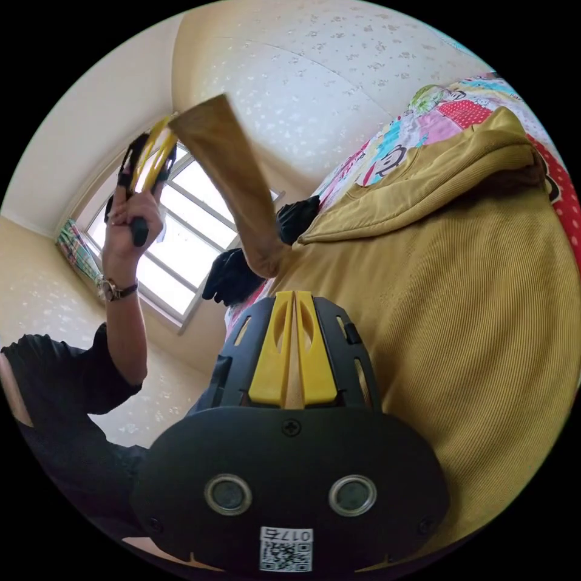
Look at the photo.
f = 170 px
Depth comparison of pixel (x=323, y=176) and pixel (x=385, y=165): the farther is pixel (x=323, y=176).
The segment joining pixel (x=373, y=234) and pixel (x=283, y=185) has a length of 1.74 m.
Pixel (x=373, y=234) sits 0.16 m from the camera.
Seen from the camera, pixel (x=283, y=185) lies at a depth of 1.56 m.
Pixel (x=277, y=146) is at a depth of 1.25 m.
The estimated depth of pixel (x=379, y=168) from the camera is 0.33 m.
